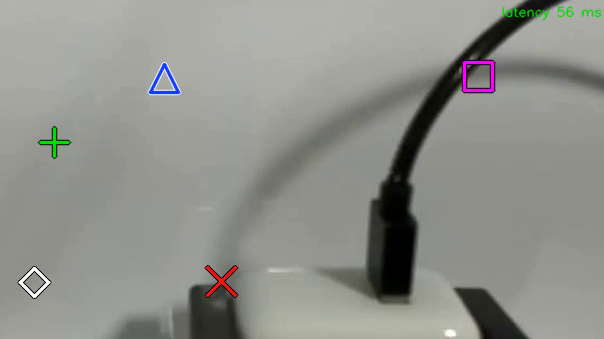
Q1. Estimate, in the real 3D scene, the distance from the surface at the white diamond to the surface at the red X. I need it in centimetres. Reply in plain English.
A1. About 4.4 cm.

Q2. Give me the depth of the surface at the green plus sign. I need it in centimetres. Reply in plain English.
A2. I'd say 17.5 cm.

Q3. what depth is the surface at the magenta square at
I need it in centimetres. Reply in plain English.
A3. It's roughly 21.0 cm from the lens.

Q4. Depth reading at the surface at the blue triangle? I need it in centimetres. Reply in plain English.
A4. Estimated at 18.2 cm.

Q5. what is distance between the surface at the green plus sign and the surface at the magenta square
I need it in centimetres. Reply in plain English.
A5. approx 10.5 cm

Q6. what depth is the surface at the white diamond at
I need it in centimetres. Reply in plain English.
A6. 17.7 cm.

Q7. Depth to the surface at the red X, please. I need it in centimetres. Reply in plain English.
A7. Roughly 19.2 cm.

